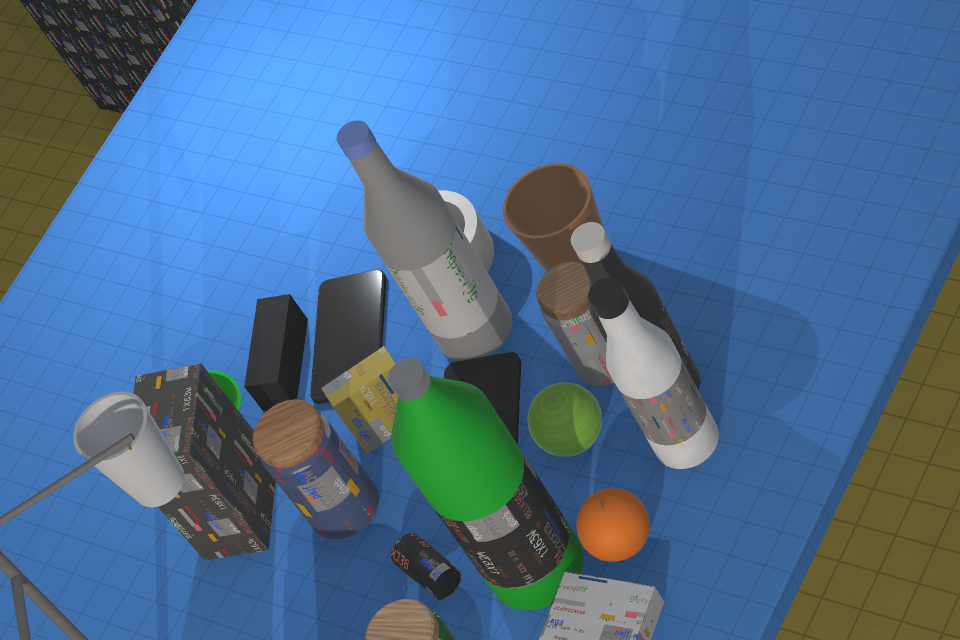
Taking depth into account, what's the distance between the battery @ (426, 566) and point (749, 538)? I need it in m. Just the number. 0.29
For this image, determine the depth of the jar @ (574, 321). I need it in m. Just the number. 2.28
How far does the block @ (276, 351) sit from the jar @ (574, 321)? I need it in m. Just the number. 0.34
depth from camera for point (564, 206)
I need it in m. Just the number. 2.43
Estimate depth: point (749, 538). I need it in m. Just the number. 2.22
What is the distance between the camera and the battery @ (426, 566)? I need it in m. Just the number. 2.28
